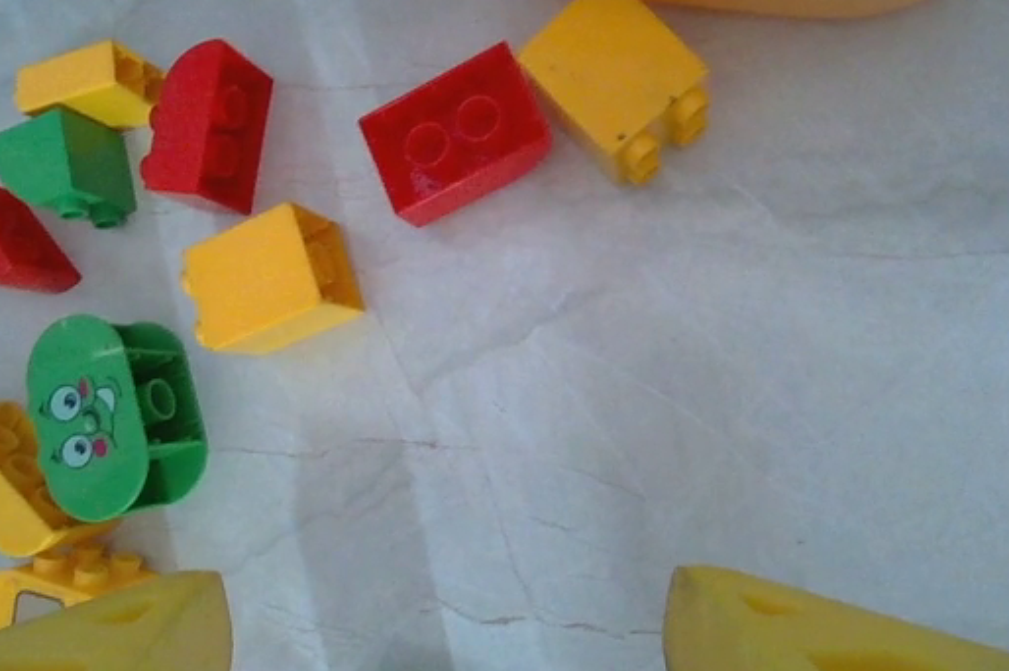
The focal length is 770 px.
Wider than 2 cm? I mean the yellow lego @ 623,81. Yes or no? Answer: Yes.
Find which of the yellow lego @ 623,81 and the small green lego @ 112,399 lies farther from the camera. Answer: I'd go with the small green lego.
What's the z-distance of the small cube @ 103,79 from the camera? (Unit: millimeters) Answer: Roughly 240 mm from the viewpoint.
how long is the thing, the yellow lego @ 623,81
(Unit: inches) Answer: It measures roughly 1.9 in.
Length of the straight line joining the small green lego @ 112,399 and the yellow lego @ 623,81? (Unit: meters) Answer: Just about 0.169 m.
